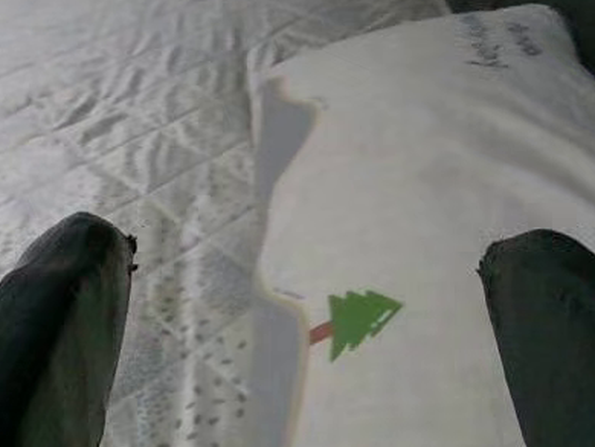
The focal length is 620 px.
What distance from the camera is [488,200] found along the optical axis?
38.7cm

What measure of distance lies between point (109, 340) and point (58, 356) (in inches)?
0.90

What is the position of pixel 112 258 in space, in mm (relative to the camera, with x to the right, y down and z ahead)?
(-27, 5, 91)

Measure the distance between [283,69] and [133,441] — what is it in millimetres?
401

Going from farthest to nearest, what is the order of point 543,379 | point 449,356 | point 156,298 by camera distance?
point 156,298 → point 449,356 → point 543,379

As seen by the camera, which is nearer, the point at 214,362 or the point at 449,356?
the point at 449,356

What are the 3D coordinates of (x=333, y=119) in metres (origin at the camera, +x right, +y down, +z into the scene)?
(0.029, -0.084, 0.503)

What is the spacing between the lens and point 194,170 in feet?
2.348

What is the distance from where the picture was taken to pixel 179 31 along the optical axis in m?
0.985

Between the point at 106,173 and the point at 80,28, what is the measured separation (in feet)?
1.361

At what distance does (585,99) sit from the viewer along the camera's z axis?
1.564 feet

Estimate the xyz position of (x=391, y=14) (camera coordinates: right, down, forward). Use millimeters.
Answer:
(149, -332, 995)

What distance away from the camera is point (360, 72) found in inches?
21.71

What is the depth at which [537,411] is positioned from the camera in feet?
0.295

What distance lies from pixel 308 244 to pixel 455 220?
0.326ft

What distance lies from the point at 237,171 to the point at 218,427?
1.055 feet

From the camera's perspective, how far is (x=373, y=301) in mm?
367

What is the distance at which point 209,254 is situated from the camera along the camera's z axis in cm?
61.5

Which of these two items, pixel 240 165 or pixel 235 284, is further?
pixel 240 165

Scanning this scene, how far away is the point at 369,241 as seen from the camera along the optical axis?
0.396 meters

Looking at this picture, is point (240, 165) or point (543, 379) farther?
point (240, 165)

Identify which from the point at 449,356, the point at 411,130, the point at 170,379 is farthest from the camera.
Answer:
the point at 170,379

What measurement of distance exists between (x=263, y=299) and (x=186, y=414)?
0.400ft
